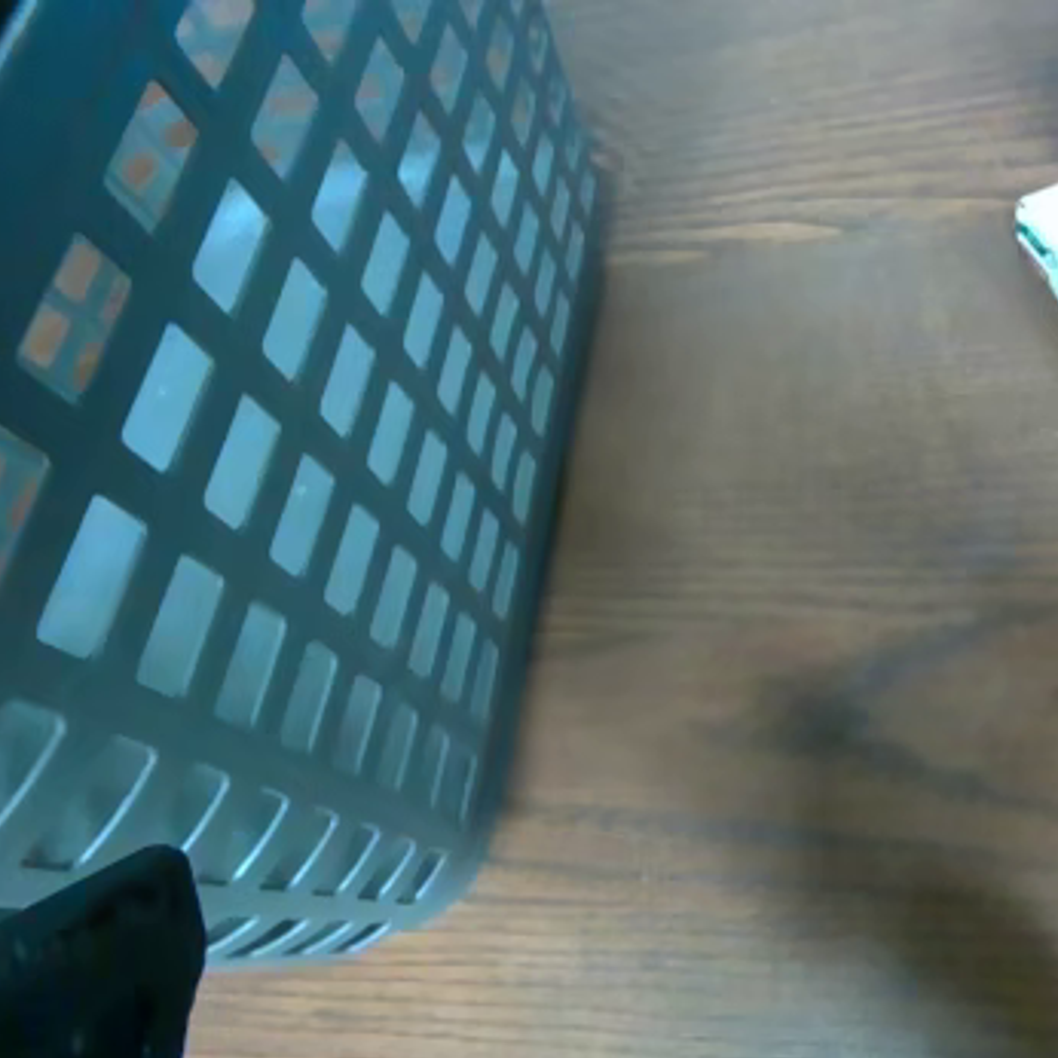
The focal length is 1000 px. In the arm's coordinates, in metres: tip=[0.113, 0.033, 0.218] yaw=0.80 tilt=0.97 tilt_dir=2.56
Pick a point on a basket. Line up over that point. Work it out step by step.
Basket: at (154, 460)
Where the gripper would land: (880, 1022)
Gap right in the picture ≈ -0.100 m
Gap up in the picture ≈ 0.080 m
Picture right, in the arm's axes = (cos(yaw), sin(yaw)) = (cos(0.80), sin(0.80)) = (0.697, 0.717)
Picture up, in the arm's axes = (-sin(yaw), cos(yaw)) = (-0.717, 0.697)
Move = gap right · picture right + gap up · picture up = -0.100 · (0.697, 0.717) + 0.080 · (-0.717, 0.697) = (-0.127, -0.016) m
New position = tip + move = (0.113, 0.033) + (-0.127, -0.016) = (-0.014, 0.017) m
Length of the move = √((-0.127)² + (-0.016)²) = 0.128 m
Lined up already (within 0.02 m)? 0.128 ≥ 0.02, so no
